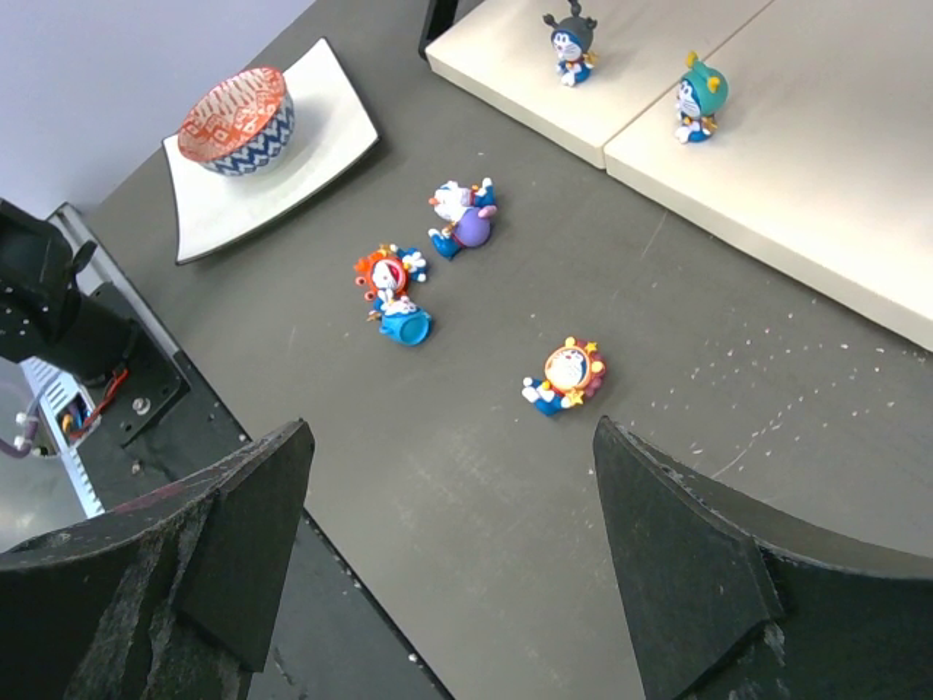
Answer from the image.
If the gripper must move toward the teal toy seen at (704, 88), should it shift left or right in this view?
right

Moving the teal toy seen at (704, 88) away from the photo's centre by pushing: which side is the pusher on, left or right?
left

